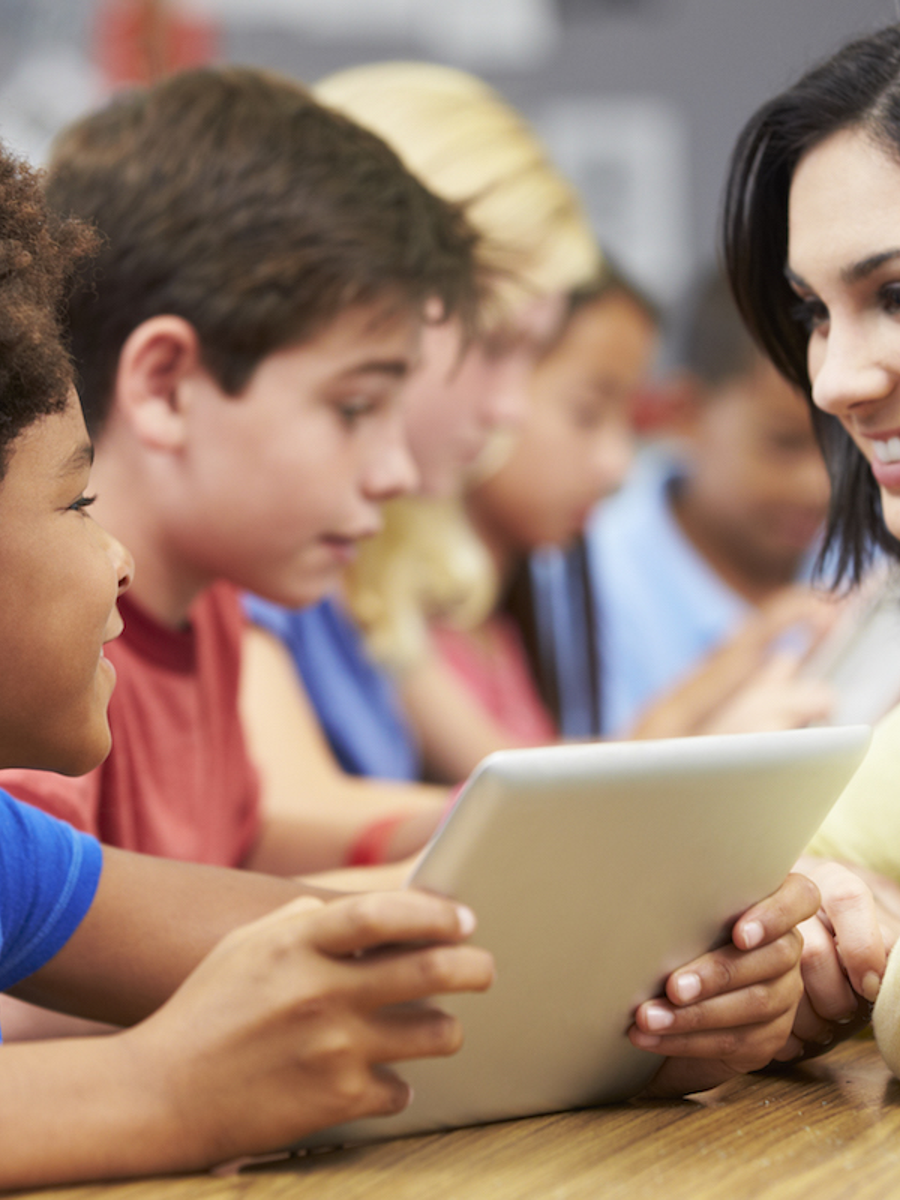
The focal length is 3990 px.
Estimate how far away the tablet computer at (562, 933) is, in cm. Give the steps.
Endpoints: (307, 1141), (867, 728)
True size: about 26.8 cm
Apparent size = sqrt((867 - 307)^2 + (1141 - 728)^2) = 696 px
Depth = focal length * true size / apparent size = 3990 * 26.8 / 696 = 153.6 cm
